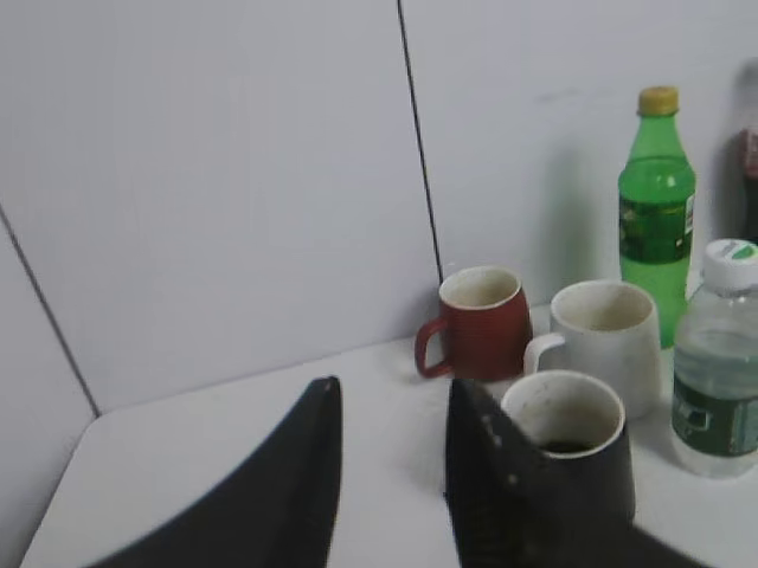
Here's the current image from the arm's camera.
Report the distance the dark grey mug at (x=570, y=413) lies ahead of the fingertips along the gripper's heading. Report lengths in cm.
26.4 cm

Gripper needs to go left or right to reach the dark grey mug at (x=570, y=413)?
Right

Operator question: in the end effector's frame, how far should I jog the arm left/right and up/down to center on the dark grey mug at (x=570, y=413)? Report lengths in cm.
Right: 13.6 cm, then down: 18.1 cm

